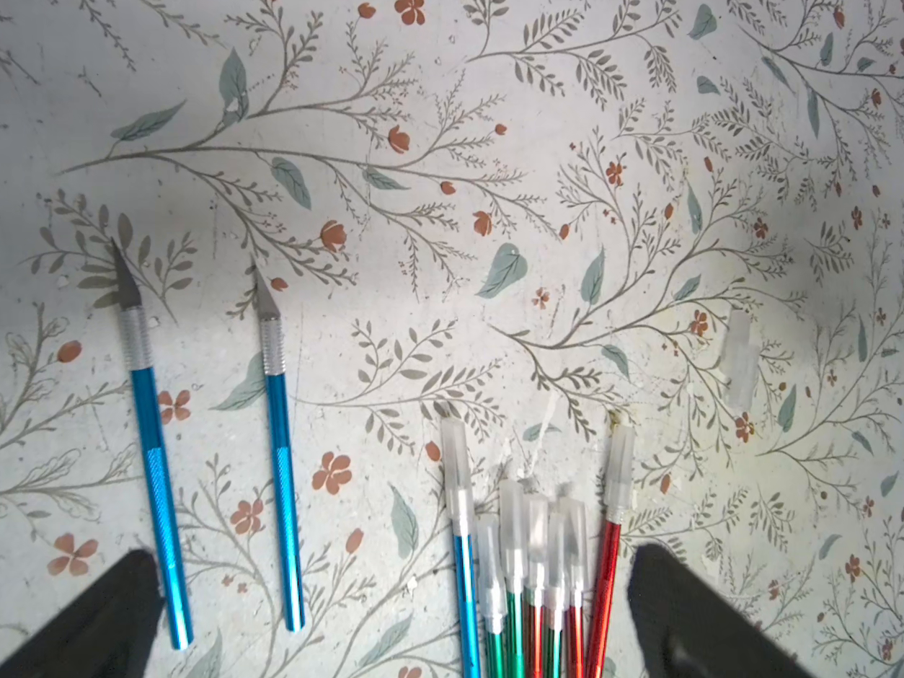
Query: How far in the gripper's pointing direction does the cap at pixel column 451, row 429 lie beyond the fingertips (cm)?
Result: 11 cm
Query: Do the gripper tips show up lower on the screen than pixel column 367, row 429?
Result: yes
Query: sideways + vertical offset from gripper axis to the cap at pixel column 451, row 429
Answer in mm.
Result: right 28 mm, down 62 mm
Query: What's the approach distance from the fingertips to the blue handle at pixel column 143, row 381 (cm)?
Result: 8 cm
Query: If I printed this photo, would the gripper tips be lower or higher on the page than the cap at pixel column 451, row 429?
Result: lower
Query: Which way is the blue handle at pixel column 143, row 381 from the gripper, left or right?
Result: left
